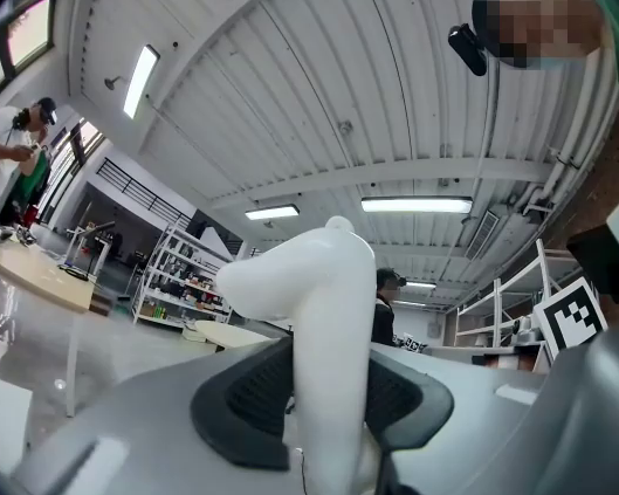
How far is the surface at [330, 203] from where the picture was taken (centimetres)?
Roughly 279.0 cm from the viewpoint.
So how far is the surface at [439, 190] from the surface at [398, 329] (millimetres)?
Around 5849 mm.
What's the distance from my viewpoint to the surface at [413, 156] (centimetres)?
Its depth is about 156.9 cm.
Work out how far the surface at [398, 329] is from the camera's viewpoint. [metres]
I'd say 5.847 m.
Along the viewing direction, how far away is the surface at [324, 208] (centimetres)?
Depth: 298.0 cm.
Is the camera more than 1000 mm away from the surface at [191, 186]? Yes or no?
yes
